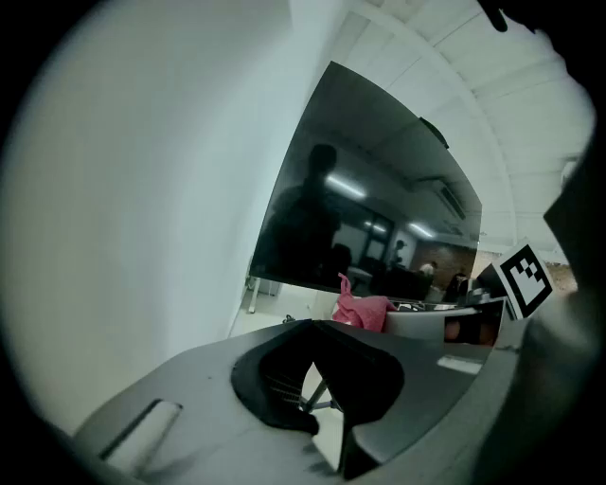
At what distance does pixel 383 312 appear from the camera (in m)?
0.126

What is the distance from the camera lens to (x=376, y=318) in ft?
0.403

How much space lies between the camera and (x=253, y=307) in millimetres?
1619

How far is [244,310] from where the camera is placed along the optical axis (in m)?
1.537

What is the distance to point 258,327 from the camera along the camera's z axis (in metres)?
1.372
